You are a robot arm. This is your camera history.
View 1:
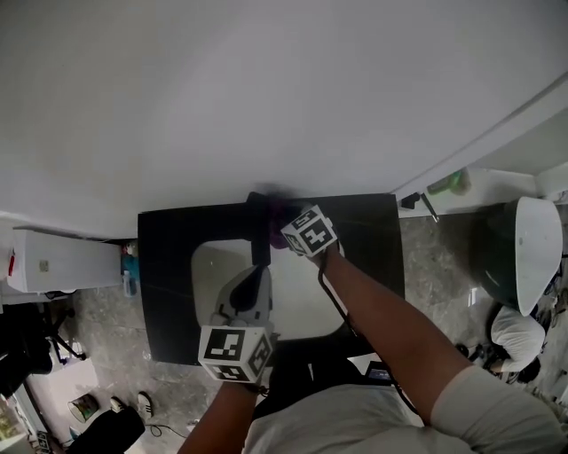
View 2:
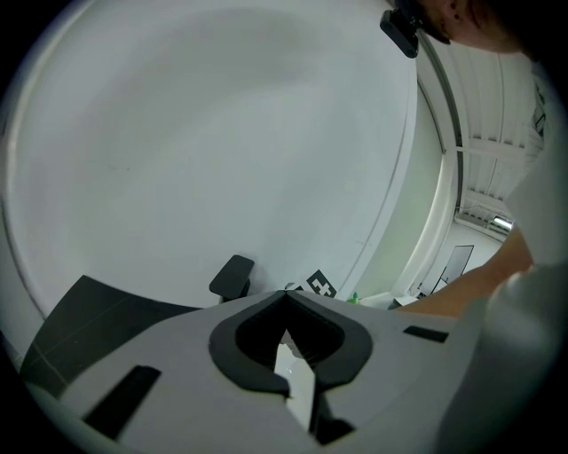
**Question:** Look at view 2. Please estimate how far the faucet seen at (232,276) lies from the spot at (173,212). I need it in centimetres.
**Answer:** Around 14.8 cm.

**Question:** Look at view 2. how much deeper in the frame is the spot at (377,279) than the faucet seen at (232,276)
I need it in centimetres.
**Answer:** Around 78.9 cm.

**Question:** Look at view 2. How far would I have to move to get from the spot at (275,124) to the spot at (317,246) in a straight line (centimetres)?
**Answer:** Around 28.7 cm.

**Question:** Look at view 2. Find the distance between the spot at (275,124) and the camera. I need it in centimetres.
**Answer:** Around 20.2 cm.

